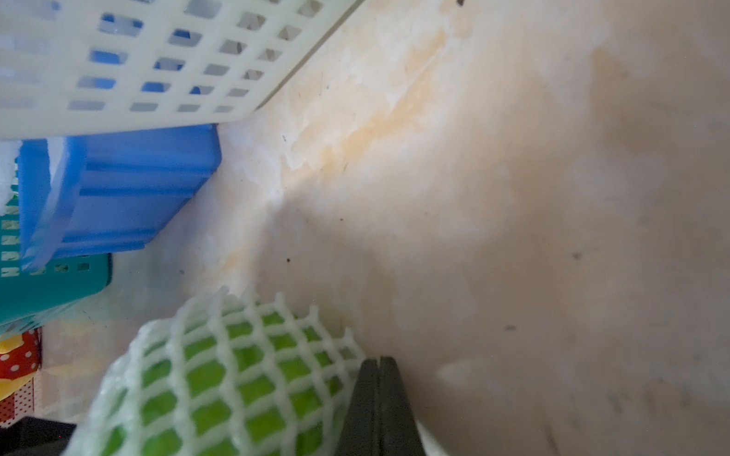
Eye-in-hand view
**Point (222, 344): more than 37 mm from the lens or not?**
yes

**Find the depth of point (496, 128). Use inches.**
approximately 3.2 in

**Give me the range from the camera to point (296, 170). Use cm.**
approximately 13.0 cm

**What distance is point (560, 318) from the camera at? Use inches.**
approximately 2.9 in

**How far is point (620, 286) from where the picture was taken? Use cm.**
approximately 6.7 cm

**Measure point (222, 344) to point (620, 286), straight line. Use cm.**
approximately 10.1 cm

